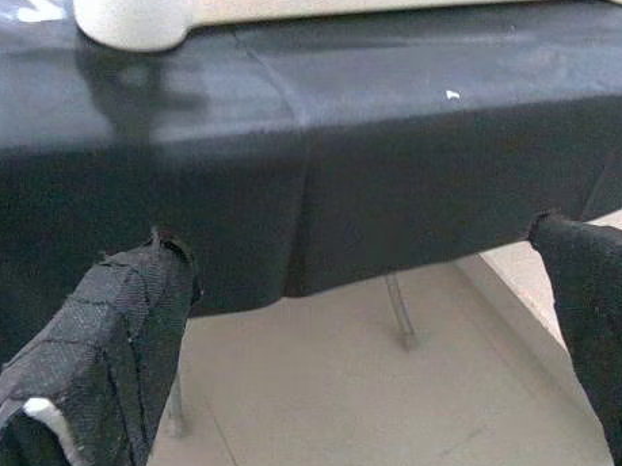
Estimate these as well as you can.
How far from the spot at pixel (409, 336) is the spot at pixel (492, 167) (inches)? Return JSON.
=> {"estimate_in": 27.7}
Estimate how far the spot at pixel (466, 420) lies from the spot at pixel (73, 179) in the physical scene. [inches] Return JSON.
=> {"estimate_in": 33.0}
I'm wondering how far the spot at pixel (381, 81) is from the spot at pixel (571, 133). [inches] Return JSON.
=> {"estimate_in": 5.5}
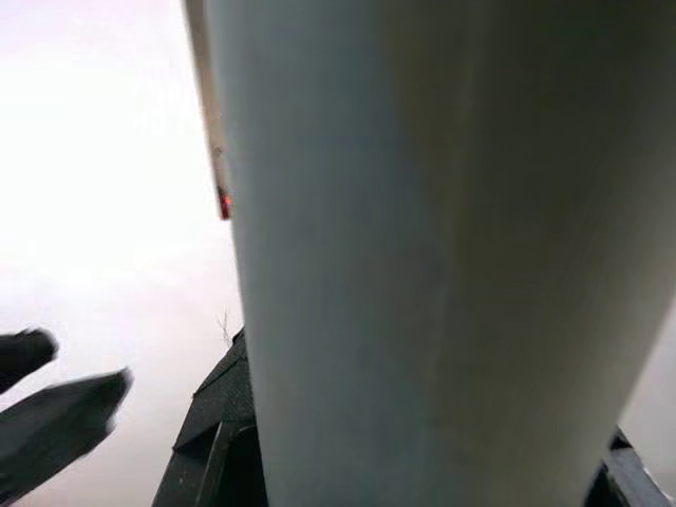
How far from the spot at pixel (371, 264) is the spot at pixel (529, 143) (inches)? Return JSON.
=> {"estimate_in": 0.8}
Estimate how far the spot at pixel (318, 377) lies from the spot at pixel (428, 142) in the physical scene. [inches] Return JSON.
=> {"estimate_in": 1.2}
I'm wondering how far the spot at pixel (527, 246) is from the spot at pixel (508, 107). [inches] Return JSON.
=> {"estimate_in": 0.6}
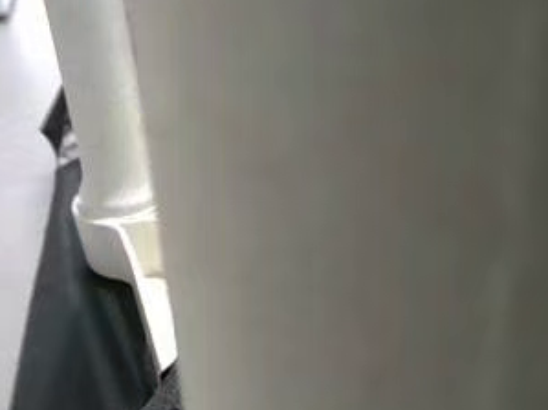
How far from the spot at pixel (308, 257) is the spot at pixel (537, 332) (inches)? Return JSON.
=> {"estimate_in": 0.6}
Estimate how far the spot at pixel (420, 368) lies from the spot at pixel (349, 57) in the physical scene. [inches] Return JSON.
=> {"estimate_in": 0.8}
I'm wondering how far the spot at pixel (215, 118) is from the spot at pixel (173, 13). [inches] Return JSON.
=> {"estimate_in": 0.3}
